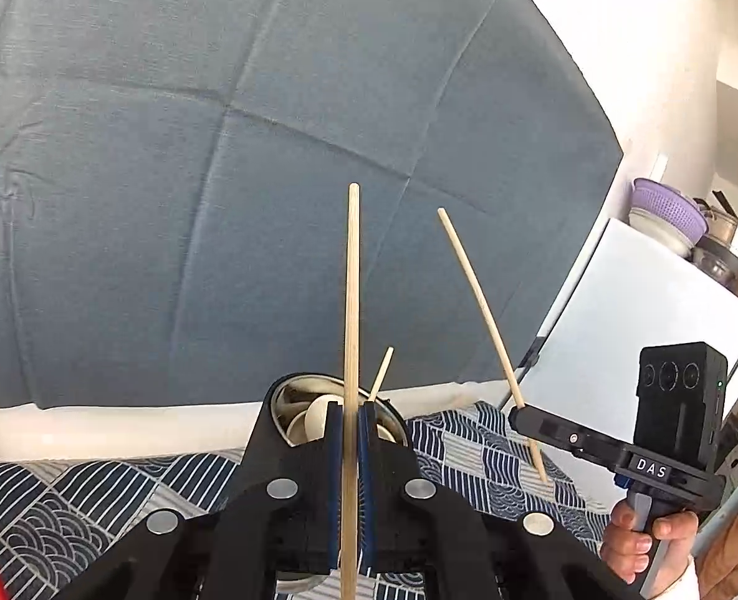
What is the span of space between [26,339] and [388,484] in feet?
1.105

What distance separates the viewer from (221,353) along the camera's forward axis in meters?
0.372

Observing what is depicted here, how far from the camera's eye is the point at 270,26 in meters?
0.235

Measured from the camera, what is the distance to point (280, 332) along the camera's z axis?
1.319 feet

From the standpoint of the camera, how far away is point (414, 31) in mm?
303

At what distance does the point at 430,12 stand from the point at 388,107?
0.381ft

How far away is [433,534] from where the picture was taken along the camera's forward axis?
0.064 meters

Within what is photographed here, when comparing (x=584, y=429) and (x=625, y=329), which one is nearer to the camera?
(x=584, y=429)

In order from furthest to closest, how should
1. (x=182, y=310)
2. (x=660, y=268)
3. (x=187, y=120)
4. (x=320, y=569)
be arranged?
(x=660, y=268) > (x=182, y=310) > (x=187, y=120) > (x=320, y=569)

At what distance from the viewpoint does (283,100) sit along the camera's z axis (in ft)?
0.903

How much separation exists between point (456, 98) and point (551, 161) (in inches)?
10.07

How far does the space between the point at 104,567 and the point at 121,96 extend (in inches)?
10.94

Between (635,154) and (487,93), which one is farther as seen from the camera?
(635,154)

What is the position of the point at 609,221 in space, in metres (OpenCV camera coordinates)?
(0.597, -0.199, 0.801)

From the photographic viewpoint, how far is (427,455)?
0.497m

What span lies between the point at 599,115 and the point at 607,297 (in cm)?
43.6

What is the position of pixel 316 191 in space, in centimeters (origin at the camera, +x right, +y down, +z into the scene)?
(-4.7, -9.9, 33.9)

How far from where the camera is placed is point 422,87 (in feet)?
1.125

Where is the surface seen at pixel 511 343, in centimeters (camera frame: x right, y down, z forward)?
(30.8, 9.2, 78.4)

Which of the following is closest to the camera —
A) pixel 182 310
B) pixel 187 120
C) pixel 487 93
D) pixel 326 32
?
pixel 187 120

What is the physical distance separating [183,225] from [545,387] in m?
0.909

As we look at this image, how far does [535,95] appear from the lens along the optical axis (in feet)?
1.437

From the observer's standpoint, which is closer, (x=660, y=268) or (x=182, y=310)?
(x=182, y=310)
